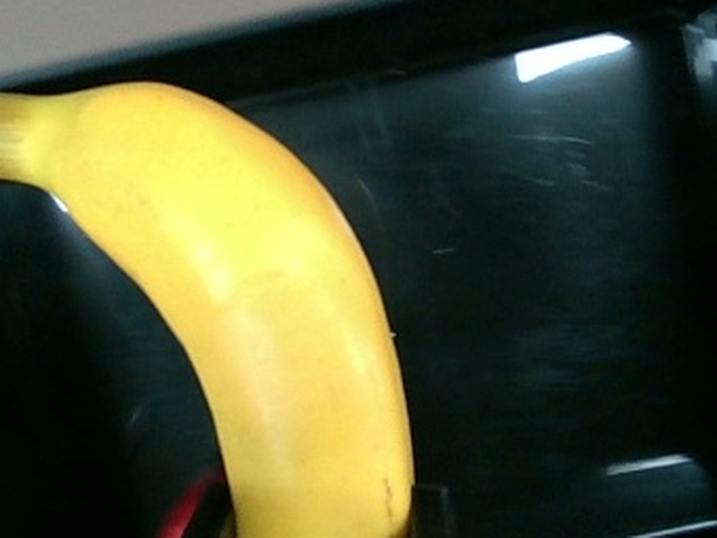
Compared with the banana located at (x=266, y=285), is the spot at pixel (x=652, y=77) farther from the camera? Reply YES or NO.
YES
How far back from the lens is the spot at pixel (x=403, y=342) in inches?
13.4 inches
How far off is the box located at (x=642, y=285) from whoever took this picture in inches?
13.3 inches
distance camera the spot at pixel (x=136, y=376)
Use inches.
13.6 inches
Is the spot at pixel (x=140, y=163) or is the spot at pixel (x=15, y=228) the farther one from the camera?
the spot at pixel (x=15, y=228)
